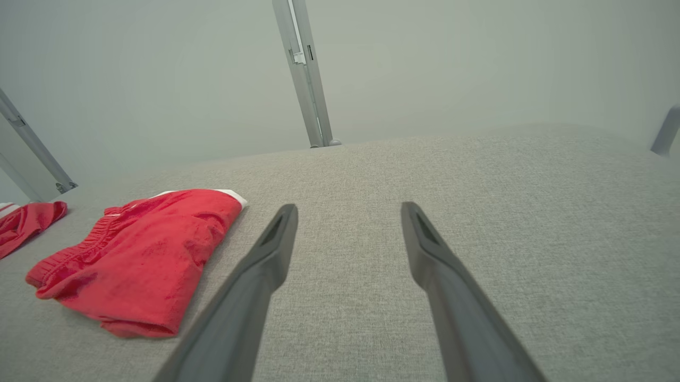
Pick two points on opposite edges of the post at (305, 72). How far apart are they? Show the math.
True span ≈ 7.6 cm
Edge pixels: (291, 76), (319, 69)
Apparent span = √((319 − 291)² + (76 − 69)²) = 29 px
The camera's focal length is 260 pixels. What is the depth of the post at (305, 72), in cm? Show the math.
Depth = focal length × true span ÷ apparent span = 260 × 7.6 ÷ 29 = 68.1 cm
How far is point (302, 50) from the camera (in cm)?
67.2
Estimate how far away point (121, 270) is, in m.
0.20
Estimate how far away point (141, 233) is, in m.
0.23
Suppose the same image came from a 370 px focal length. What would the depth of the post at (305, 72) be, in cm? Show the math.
Depth = focal length × true span ÷ apparent span = 370 × 7.6 ÷ 29 = 97.0 cm
